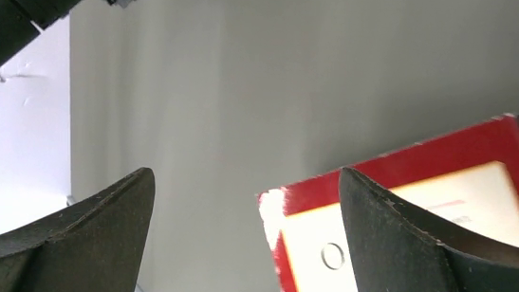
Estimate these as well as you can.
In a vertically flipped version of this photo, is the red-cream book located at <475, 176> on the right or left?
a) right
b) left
a) right
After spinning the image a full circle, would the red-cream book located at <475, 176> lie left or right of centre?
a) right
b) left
a) right
